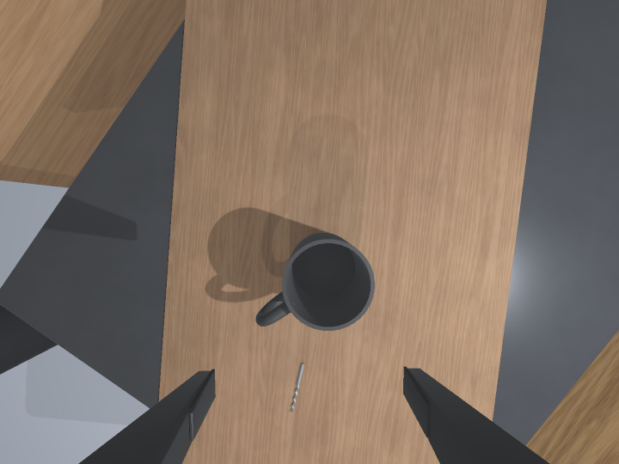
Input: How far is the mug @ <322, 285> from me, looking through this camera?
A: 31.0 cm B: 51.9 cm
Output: A
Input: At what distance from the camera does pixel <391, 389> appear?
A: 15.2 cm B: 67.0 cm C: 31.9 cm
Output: C
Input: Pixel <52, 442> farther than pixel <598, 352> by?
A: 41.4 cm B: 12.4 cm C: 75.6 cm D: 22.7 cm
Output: C
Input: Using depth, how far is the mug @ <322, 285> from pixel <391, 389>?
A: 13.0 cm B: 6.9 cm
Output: A
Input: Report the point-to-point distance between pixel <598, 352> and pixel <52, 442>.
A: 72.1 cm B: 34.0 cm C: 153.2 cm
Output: C
